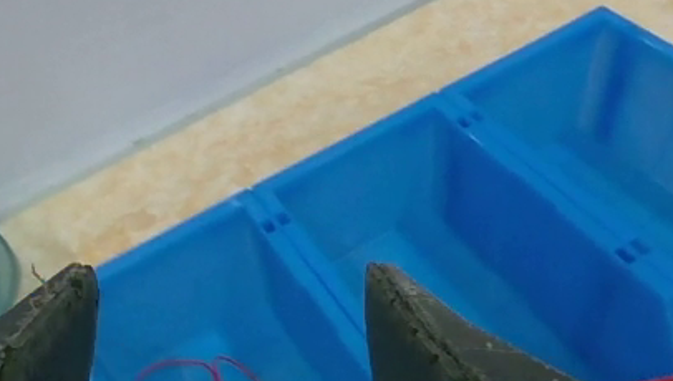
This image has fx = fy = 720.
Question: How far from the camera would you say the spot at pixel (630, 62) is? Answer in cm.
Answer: around 55.7 cm

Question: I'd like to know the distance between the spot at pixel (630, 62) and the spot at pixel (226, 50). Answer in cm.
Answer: around 35.8 cm

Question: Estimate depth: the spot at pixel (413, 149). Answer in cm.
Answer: around 52.7 cm

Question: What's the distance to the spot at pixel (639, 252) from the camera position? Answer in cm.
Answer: around 42.2 cm

